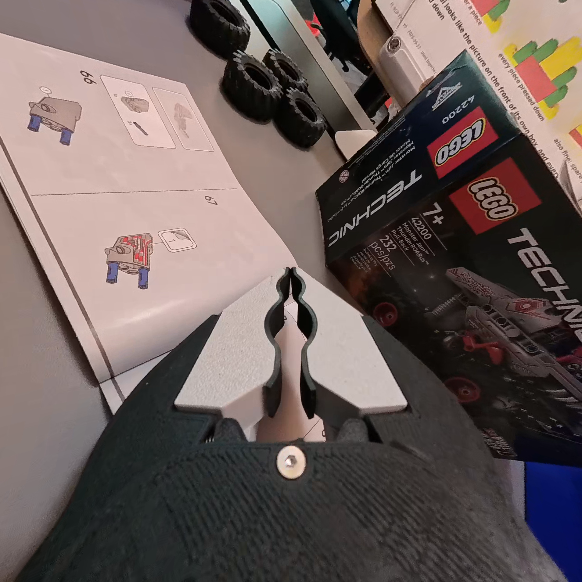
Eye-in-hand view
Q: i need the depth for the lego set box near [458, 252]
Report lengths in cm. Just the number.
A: 15.7
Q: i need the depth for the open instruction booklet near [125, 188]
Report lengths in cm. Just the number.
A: 13.9
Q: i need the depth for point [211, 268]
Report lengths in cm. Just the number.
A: 14.0
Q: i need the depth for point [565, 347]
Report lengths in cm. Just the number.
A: 15.5
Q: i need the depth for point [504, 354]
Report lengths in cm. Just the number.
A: 17.9
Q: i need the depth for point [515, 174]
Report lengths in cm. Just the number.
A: 12.4
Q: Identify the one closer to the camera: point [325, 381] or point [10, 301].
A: point [325, 381]
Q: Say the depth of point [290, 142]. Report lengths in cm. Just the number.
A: 26.3
